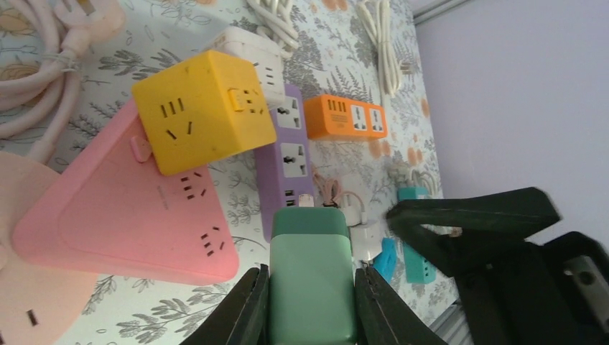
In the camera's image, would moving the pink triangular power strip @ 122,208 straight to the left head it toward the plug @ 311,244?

no

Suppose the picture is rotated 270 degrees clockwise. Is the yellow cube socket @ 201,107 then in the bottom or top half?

bottom

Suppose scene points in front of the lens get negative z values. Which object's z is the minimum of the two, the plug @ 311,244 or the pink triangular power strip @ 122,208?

the pink triangular power strip

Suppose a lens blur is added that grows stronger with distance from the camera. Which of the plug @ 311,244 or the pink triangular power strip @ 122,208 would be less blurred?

the plug

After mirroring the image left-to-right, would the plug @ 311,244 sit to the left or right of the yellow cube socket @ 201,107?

left

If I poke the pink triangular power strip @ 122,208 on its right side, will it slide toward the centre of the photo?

no

